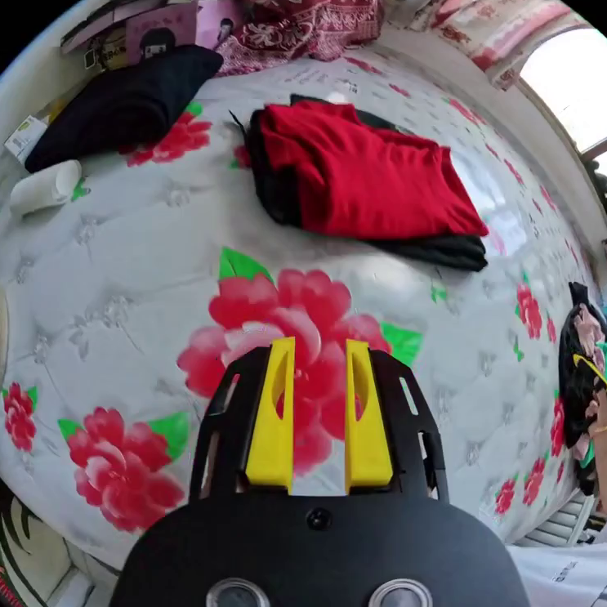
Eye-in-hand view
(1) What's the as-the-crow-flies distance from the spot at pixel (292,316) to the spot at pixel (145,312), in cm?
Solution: 15.1 centimeters
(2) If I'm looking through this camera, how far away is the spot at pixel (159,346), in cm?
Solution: 19.6 centimeters
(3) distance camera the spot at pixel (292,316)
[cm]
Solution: 23.3 centimeters
